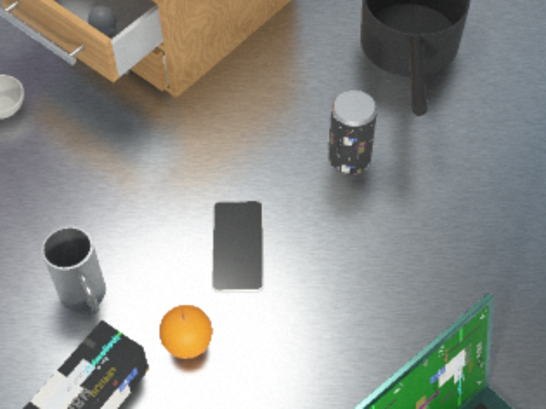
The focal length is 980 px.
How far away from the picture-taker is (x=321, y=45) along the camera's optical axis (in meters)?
1.638

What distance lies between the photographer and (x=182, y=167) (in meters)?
1.496

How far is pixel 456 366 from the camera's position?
1167 mm

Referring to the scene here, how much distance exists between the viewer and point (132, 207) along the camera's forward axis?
4.771 ft

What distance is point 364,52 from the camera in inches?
64.02

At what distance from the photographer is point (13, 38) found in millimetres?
1651

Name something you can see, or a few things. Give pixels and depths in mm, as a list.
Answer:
- box (77, 401): 1203 mm
- mug (77, 278): 1283 mm

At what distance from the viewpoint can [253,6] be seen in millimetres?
1612

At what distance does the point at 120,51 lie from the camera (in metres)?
1.425

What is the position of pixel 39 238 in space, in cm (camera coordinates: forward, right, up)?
(142.4, -34.0, -4.9)
